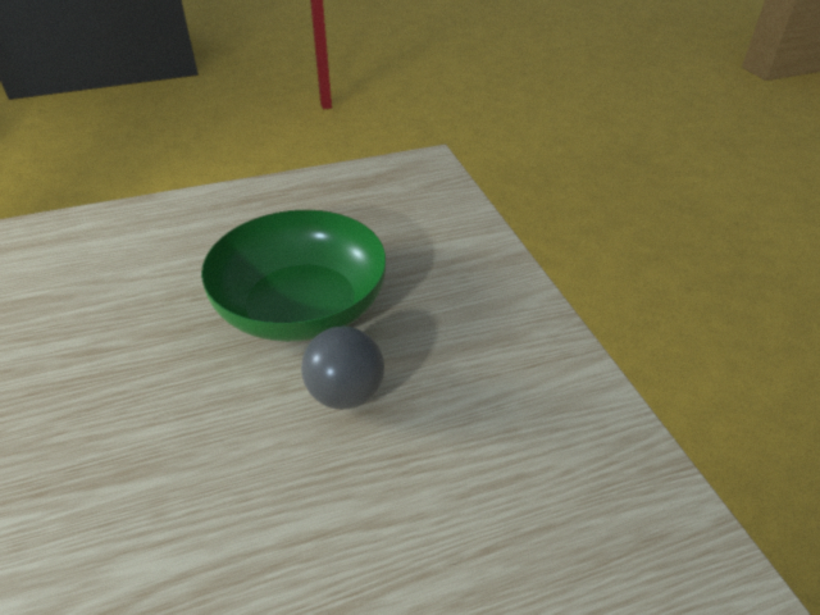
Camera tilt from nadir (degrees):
48 degrees
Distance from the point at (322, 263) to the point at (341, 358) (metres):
0.200m
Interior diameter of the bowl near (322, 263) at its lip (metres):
0.166m
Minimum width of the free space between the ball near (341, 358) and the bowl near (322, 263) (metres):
0.013m
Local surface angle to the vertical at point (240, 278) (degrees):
53 degrees
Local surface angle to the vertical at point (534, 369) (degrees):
90 degrees
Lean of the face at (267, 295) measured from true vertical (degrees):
90 degrees
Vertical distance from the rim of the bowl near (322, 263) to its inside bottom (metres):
0.046m
